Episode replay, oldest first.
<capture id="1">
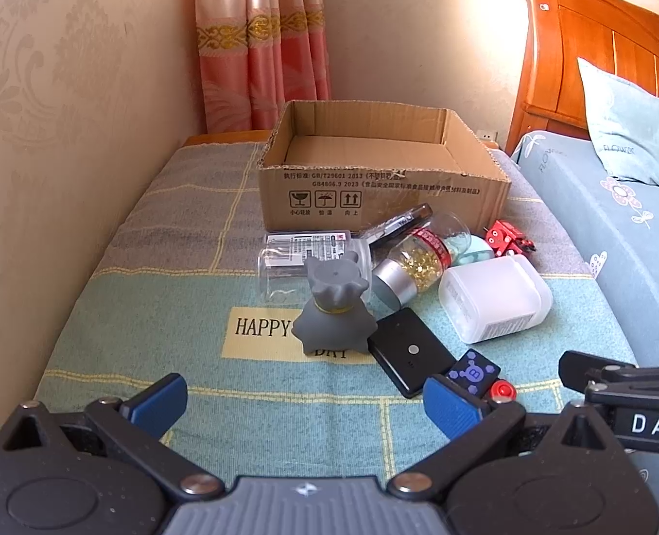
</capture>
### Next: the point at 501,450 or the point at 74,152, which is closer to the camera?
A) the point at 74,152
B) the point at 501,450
B) the point at 501,450

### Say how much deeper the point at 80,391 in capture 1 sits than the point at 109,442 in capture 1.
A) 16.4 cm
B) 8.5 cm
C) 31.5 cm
A) 16.4 cm

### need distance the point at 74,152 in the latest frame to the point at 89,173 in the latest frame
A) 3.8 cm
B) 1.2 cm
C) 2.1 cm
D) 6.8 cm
A) 3.8 cm

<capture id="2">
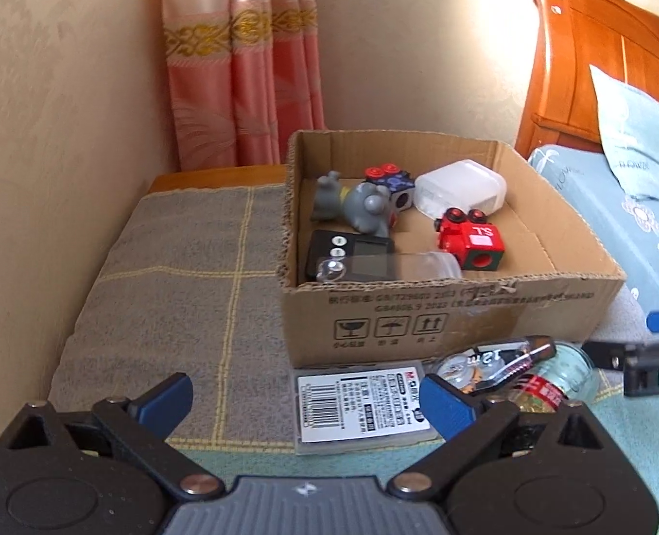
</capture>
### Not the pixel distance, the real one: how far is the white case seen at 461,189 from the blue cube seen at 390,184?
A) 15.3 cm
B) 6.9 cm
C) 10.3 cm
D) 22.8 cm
B) 6.9 cm

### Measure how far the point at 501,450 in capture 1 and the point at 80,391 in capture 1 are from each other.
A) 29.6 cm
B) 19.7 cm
A) 29.6 cm

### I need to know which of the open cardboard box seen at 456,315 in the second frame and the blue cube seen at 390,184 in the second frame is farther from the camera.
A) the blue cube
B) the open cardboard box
A) the blue cube

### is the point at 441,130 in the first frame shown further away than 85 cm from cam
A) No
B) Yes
A) No

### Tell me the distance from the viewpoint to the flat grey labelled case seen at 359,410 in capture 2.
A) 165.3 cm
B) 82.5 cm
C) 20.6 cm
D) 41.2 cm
C) 20.6 cm

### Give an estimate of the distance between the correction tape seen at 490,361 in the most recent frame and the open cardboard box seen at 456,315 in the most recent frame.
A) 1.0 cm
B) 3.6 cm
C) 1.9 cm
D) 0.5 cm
B) 3.6 cm

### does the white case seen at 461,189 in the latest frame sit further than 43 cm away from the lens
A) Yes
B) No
B) No

